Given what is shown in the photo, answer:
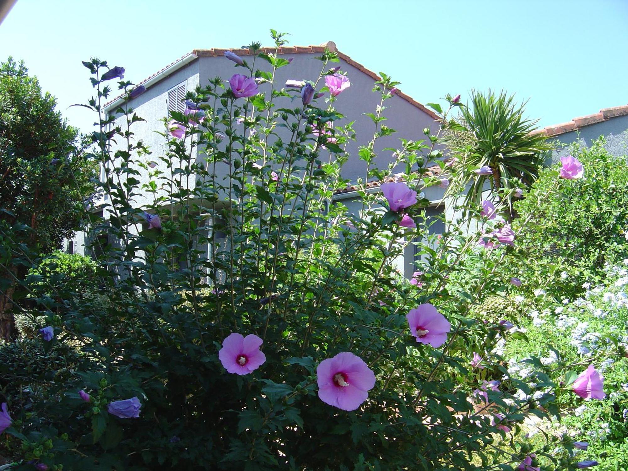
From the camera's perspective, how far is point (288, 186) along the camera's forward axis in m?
2.02

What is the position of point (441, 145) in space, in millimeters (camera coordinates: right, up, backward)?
(2766, 1952, -10570)

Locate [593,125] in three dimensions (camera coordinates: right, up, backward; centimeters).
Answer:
(414, 162, -719)

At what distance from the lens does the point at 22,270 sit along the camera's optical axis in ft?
27.3

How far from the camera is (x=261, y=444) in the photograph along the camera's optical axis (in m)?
1.44

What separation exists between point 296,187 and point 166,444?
1082mm

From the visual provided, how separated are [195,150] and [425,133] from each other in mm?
8321

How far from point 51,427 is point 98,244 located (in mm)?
1217

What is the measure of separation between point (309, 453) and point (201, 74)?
32.4 ft

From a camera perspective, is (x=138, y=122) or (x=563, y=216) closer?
(x=563, y=216)

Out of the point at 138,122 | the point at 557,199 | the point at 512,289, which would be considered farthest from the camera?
the point at 138,122

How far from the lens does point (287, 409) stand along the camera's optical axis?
4.33 feet

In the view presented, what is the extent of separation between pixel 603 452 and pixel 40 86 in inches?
381

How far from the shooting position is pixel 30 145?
27.1 ft

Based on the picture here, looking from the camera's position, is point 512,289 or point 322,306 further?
point 512,289

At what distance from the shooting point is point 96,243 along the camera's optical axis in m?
2.40

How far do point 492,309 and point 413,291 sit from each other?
2.53 meters

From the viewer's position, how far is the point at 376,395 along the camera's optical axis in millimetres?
1877

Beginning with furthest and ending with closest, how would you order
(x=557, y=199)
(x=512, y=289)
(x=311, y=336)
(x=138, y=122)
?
(x=138, y=122)
(x=557, y=199)
(x=512, y=289)
(x=311, y=336)

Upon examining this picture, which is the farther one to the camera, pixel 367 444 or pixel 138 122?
pixel 138 122

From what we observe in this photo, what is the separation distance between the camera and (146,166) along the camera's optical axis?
276 cm

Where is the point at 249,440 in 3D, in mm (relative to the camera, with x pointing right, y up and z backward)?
(-199, -636, -1504)

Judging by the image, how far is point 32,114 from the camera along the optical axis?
8.31 meters
